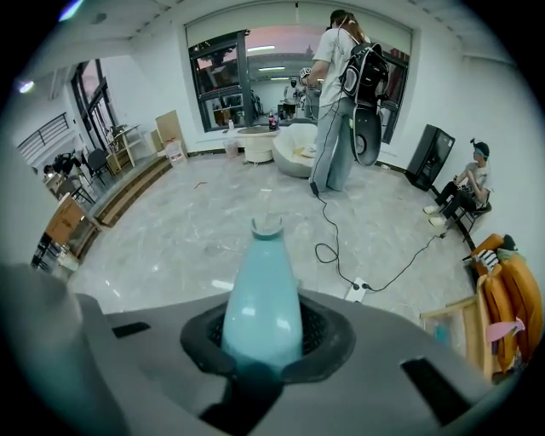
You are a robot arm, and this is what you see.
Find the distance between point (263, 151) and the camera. about 1.57 meters
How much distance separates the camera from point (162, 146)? about 2.00 meters
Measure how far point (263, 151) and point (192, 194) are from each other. about 1.04 meters
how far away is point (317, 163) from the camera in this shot about 1.07 meters
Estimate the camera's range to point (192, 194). about 1.33 meters
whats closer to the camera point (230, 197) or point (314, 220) point (314, 220)
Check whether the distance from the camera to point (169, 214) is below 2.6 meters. yes
